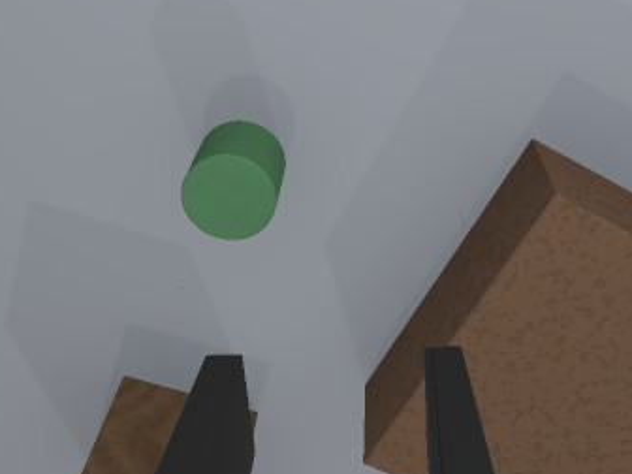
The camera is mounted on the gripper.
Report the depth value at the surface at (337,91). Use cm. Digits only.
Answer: 25.8
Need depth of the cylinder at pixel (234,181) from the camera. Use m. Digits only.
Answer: 0.244
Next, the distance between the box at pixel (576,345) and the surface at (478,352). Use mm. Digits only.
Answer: 28
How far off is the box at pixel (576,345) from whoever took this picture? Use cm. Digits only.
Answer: 24.6
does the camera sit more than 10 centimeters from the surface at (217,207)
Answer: Yep
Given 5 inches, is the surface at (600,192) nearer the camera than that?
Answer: Nope
